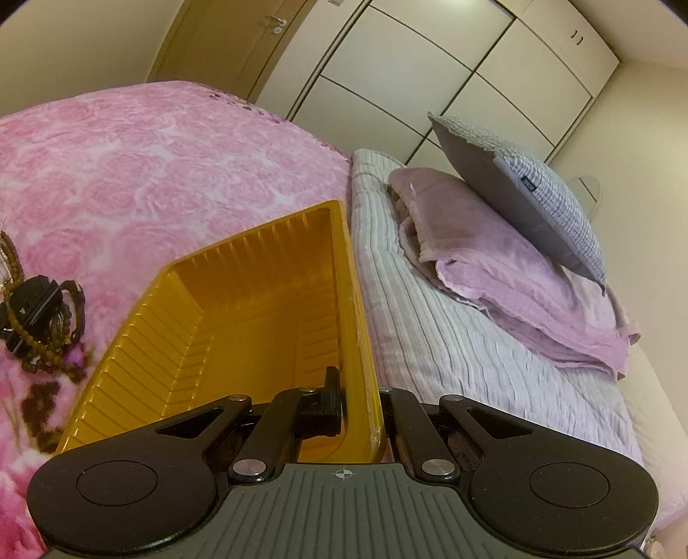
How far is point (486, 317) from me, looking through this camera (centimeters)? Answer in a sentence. The distance between the lens and point (486, 317) is 45.7cm.
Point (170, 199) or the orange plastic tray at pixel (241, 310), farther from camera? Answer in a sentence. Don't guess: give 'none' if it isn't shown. Between the orange plastic tray at pixel (241, 310) and point (170, 199), the one that lies farther from the camera is point (170, 199).
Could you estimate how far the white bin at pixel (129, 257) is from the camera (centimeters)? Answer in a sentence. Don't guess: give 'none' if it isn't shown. none
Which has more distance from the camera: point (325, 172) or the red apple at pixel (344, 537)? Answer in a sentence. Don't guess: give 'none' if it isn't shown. none
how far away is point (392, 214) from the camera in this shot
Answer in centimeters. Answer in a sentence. Point (392, 214) has a depth from the camera of 67.3cm.
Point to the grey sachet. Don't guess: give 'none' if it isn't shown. none
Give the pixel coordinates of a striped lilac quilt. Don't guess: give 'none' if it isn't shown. (452, 344)
